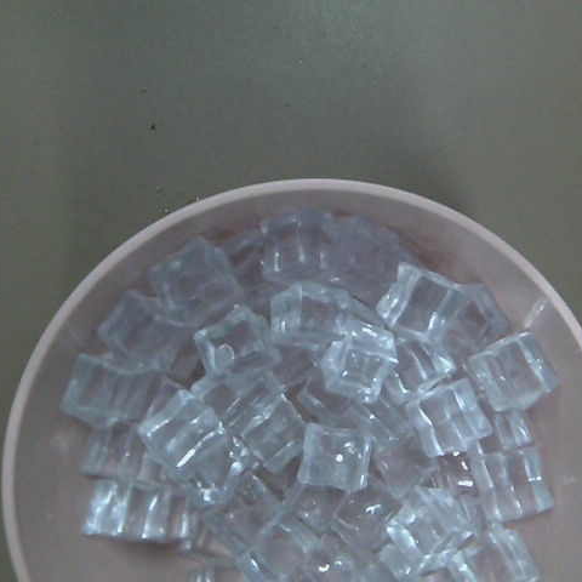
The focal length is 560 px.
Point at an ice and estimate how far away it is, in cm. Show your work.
Pixel: (336, 454)
Endpoints: (303, 452), (368, 463)
Size in pixels = sqrt((368 - 303)**2 + (463 - 452)**2) = 66 px
Real size ~ 2.7 cm
Depth = focal length * real size / size in pixels = 560 * 2.7 / 66 = 22.9 cm
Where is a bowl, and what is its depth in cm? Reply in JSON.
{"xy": [45, 494], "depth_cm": 18.0}
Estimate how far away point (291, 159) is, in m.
0.269
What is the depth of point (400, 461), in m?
0.229
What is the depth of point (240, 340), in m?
0.217
